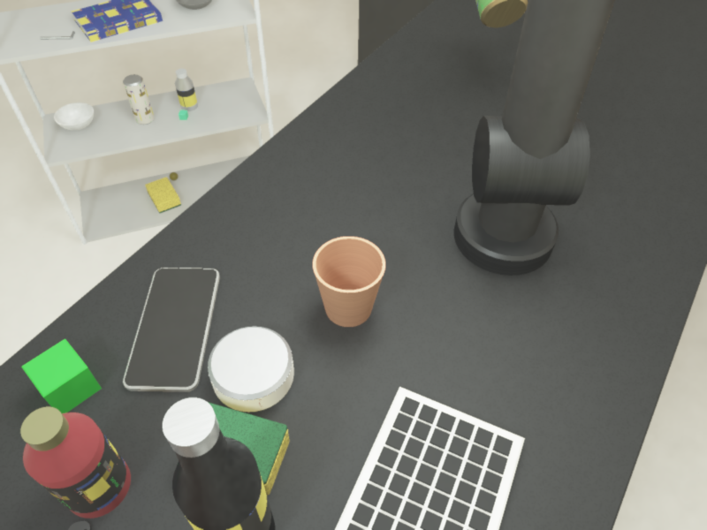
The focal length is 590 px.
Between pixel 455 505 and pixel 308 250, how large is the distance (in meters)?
0.35

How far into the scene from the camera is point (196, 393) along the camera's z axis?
60.7 centimetres

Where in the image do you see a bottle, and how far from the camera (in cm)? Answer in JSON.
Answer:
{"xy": [74, 462], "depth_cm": 45.9}

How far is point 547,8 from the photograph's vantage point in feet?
1.66

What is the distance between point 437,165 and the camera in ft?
2.75

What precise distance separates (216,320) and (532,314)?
1.183ft

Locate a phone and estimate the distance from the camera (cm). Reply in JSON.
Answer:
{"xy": [172, 331], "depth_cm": 64.5}

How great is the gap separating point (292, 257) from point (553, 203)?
0.31 metres

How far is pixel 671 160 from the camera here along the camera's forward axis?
0.85 m

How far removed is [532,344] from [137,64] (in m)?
2.28

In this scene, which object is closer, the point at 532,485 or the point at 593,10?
the point at 593,10

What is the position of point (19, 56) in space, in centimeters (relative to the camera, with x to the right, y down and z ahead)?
(-76.6, -47.8, 134.4)

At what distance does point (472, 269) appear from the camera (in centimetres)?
71.7

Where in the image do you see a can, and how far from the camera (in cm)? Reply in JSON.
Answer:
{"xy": [251, 368], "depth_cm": 58.7}

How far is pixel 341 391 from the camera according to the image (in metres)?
0.61

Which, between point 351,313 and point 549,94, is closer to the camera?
point 549,94

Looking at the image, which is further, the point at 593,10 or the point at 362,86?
the point at 362,86

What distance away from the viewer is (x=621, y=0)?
1.16 meters

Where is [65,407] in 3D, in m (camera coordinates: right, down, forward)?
(-0.287, 0.142, 0.585)

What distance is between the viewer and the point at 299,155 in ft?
2.78

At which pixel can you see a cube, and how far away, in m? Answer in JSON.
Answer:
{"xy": [62, 377], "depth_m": 0.566}
